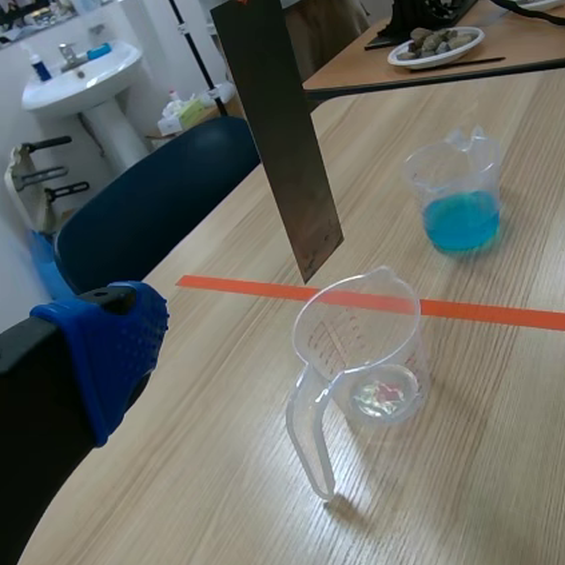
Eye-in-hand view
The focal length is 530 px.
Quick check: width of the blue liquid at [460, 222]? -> 2.8 inches.
